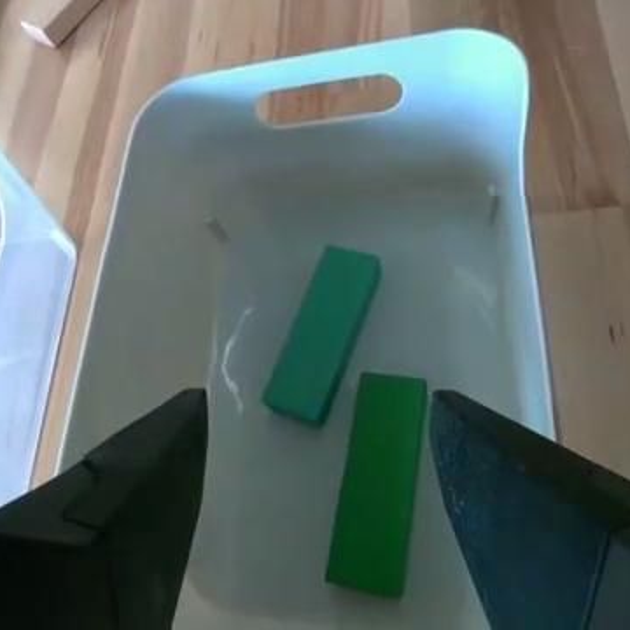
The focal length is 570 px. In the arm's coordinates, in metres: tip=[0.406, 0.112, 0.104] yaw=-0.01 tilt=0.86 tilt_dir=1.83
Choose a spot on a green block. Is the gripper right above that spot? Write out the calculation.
Green block: at (368, 552)
Going straight down, the gripper lands at: (397, 502)
Gap right in the image ≈ -0.012 m
Gap up in the image ≈ -0.016 m
Image right, in the arm's axes = (cos(yaw), sin(yaw)) = (cos(-0.01), sin(-0.01)) = (1.000, -0.010)
Image up, in the arm's axes = (-sin(yaw), cos(yaw)) = (0.010, 1.000)
Move = gap right × image right + gap up × image up = -0.012 × (1.000, -0.010) + (-0.016) × (0.010, 1.000) = (-0.012, -0.016) m
New position = tip + move = (0.406, 0.112) + (-0.012, -0.016) = (0.394, 0.096) m
Length of the move = √((-0.012)² + (-0.016)²) = 0.02000 m
Lined up (within 0.02 m)? 0.02000 ≥ 0.02, so no
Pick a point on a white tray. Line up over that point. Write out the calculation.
White tray: at (391, 184)
Going straight down, the gripper lands at: (397, 502)
Gap right in the image ≈ 0.011 m
Gap up in the image ≈ 0.137 m
Image right, in the arm's axes = (cos(yaw), sin(yaw)) = (cos(-0.01), sin(-0.01)) = (1.000, -0.010)
Image up, in the arm's axes = (-sin(yaw), cos(yaw)) = (0.010, 1.000)
Move = gap right × image right + gap up × image up = 0.011 × (1.000, -0.010) + 0.137 × (0.010, 1.000) = (0.012, 0.137) m
New position = tip + move = (0.406, 0.112) + (0.012, 0.137) = (0.418, 0.249) m
Length of the move = √(0.012² + 0.137²) = 0.138 m
Lined up before the move (within 0.02 m)? 0.138 ≥ 0.02, so no
